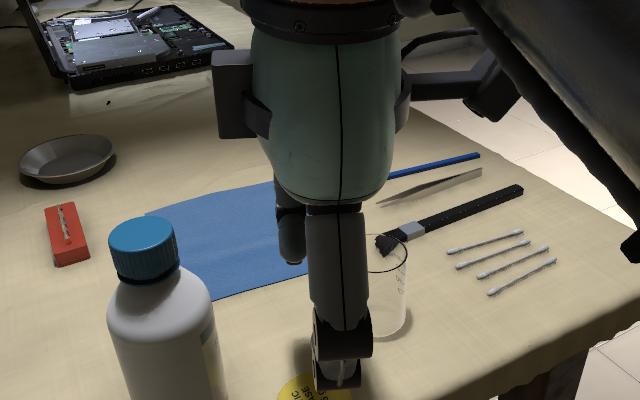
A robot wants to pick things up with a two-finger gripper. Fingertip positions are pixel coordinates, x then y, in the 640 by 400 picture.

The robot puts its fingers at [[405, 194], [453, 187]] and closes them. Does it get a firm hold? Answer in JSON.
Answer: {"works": false, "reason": "too_narrow"}

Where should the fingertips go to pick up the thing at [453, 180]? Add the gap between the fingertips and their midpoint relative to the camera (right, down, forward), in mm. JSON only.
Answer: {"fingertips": [[420, 182], [443, 197]], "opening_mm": 33, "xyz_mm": [106, -10, 539]}

